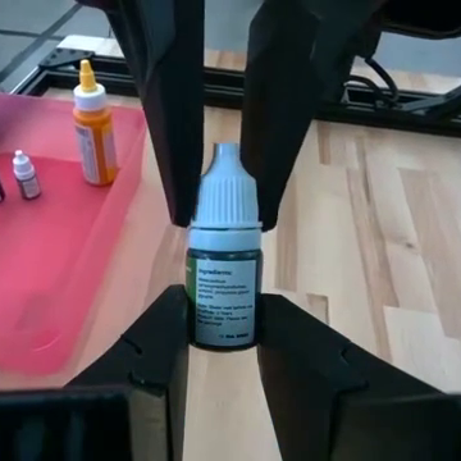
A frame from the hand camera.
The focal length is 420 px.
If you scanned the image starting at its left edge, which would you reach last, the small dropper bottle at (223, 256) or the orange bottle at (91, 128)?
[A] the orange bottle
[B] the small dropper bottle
[B] the small dropper bottle
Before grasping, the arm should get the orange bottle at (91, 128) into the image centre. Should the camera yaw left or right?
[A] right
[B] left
[B] left
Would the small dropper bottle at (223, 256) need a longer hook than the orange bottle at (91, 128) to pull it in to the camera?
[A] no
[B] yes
[A] no
